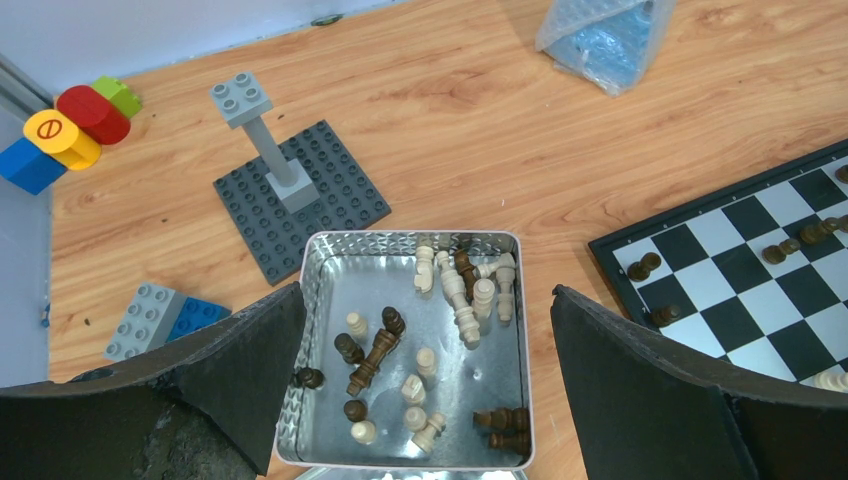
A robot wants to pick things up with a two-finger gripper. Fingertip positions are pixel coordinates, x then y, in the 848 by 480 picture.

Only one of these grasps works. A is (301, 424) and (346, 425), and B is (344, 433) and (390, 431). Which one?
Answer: B

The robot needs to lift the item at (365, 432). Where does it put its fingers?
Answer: [[366, 407], [368, 458]]

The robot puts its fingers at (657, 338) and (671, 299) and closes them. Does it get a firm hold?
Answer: Yes

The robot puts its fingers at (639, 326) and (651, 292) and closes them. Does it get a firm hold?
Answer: No

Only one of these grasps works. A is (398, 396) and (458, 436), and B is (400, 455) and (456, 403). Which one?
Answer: B

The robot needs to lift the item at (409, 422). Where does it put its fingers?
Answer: [[397, 459], [453, 393]]

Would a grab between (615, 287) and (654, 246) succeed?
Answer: Yes

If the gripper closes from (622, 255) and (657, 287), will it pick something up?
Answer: Yes

